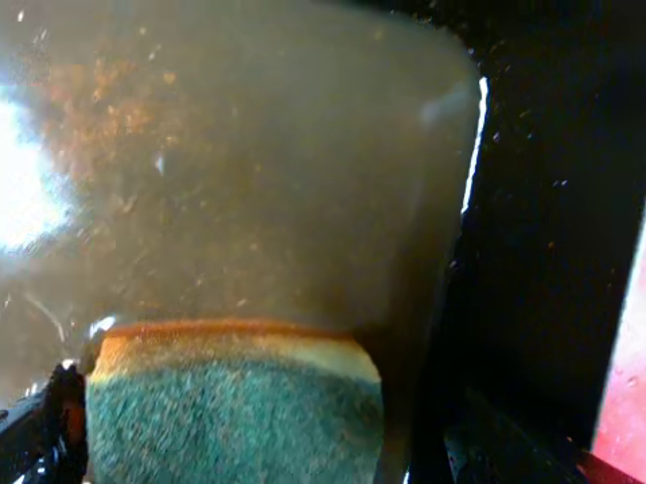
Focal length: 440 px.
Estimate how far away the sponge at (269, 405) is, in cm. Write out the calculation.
Real size: about 6.1 cm
Endpoints: (86, 405), (382, 405)
Apparent size = 382 - 86 = 296 px
Distance from the camera = focal length * real size / apparent size = 440 * 6.1 / 296 = 9.1 cm
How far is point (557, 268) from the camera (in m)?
0.078
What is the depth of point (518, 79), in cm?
9.4
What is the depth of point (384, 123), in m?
0.106
